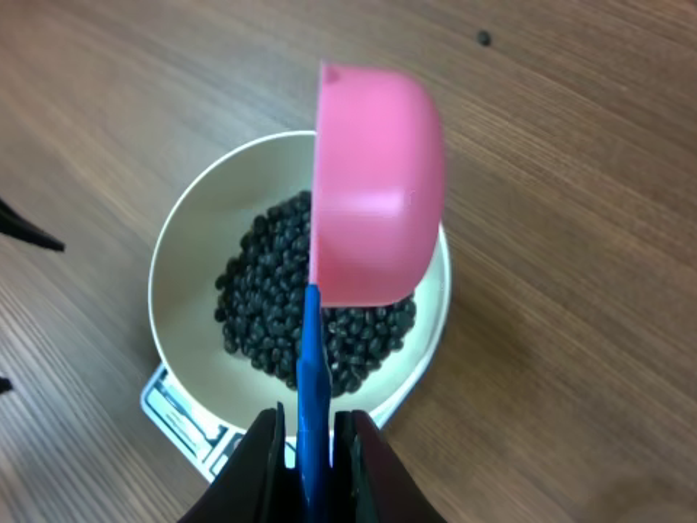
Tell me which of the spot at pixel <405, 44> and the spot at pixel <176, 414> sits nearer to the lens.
The spot at pixel <176, 414>.
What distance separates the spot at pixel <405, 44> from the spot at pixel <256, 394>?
0.296 metres.
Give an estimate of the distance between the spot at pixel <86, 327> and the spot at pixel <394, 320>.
0.270 metres.
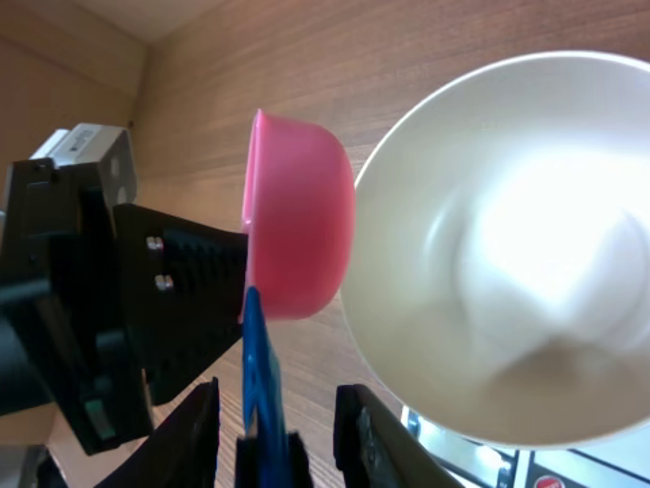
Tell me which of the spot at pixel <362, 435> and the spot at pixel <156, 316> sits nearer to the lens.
The spot at pixel <362, 435>.
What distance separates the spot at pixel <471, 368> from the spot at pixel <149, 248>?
0.179 metres.
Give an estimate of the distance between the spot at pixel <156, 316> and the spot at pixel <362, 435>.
0.083 metres.
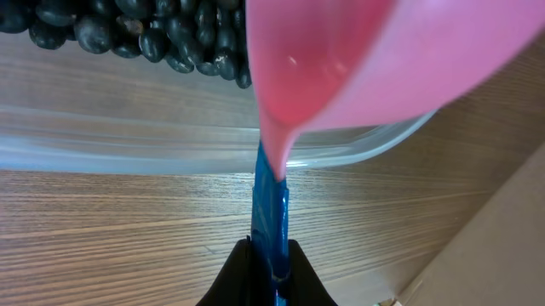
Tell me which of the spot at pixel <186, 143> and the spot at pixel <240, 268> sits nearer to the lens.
The spot at pixel <240, 268>.
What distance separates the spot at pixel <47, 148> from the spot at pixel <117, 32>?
0.078 metres.
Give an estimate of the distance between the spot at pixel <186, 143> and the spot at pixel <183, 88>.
0.032 metres.
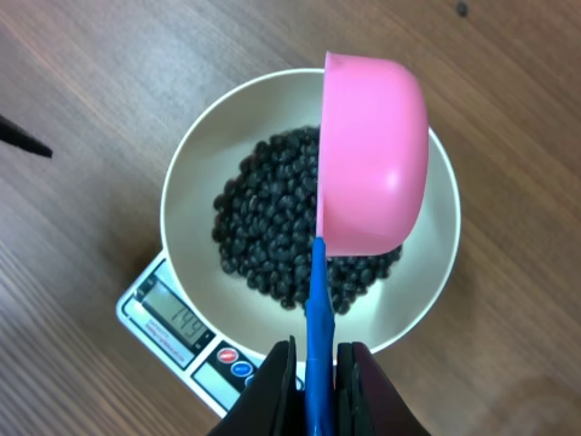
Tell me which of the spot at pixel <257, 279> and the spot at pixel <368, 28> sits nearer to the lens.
The spot at pixel <257, 279>.
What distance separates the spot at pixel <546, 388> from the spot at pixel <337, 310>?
0.193 metres.
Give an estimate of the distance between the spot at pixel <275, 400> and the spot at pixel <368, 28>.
0.346 metres.
